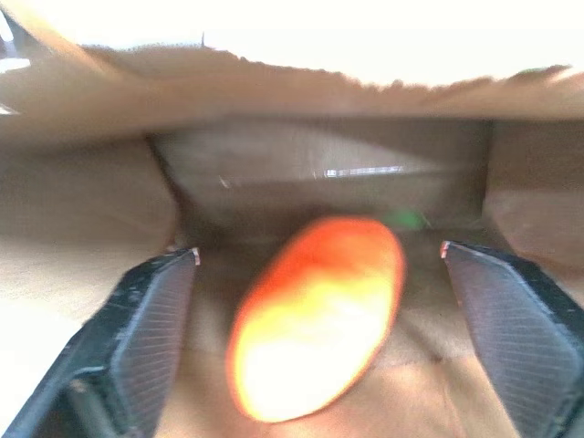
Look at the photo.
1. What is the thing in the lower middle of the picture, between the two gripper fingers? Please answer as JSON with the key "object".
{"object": "bright orange rounded object"}
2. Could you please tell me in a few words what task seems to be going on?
Picking up an orange object
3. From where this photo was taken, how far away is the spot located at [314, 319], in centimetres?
12.3 cm
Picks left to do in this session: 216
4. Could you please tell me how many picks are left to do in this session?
216 picks
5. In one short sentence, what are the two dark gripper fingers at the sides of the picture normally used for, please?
They are used for gripping and holding things.
